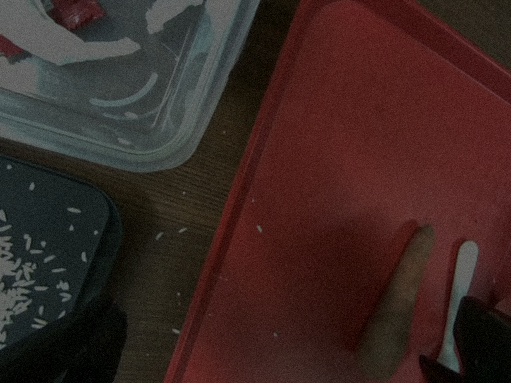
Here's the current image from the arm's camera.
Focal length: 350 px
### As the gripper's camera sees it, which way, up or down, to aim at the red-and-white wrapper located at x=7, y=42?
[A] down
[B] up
[B]

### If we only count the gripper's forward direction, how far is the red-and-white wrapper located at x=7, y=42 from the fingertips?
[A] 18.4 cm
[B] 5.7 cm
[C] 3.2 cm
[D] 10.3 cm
[D]

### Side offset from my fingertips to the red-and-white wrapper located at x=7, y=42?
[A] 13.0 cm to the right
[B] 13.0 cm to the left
[B]

